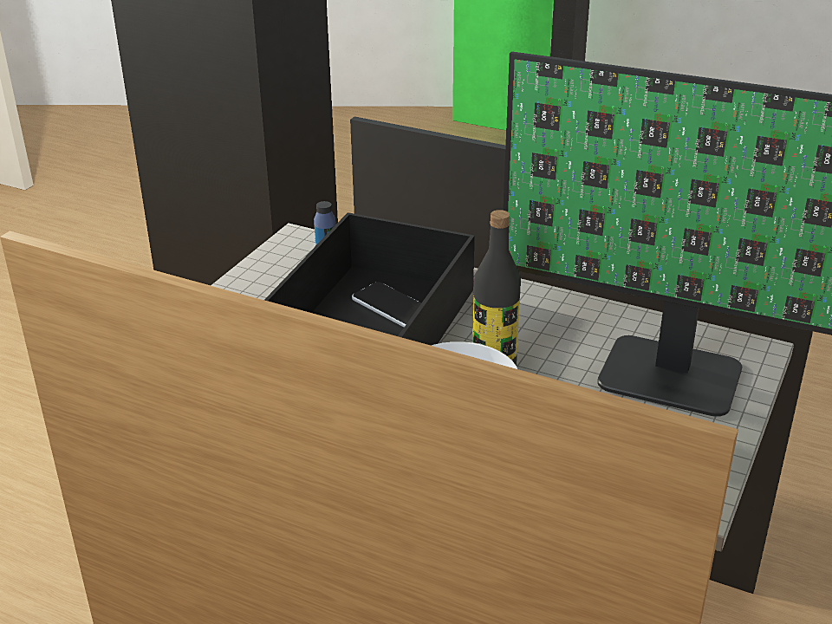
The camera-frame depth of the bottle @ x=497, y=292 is 1.8 metres.
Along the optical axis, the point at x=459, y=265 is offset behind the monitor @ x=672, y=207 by 0.3 metres.
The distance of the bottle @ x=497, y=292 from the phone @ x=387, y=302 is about 0.3 metres.
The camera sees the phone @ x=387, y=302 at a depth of 2.1 metres.
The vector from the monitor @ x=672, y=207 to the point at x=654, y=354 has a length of 0.3 metres.
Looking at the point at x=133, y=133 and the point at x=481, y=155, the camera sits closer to the point at x=481, y=155.
